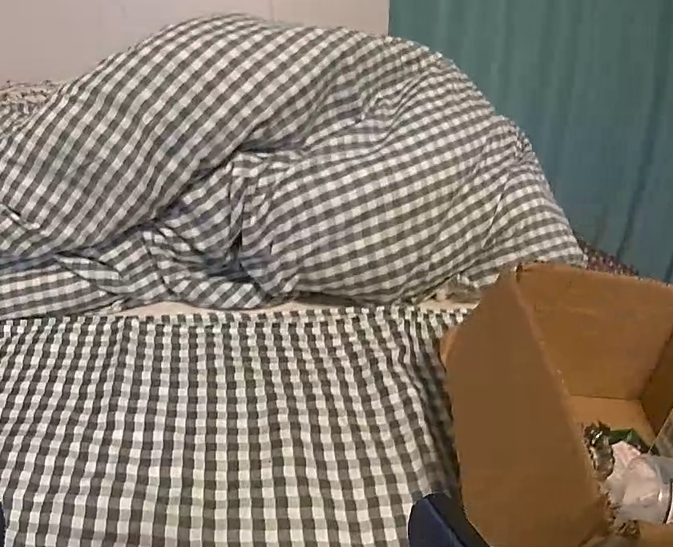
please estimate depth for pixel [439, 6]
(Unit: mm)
Around 1354 mm.
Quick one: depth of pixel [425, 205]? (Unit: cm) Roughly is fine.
I'd say 57 cm.
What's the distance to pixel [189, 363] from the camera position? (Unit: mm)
Looks like 485 mm.
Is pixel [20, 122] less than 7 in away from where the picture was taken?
No
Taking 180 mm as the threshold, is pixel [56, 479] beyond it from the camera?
Yes
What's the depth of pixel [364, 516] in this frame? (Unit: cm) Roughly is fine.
I'd say 36 cm.
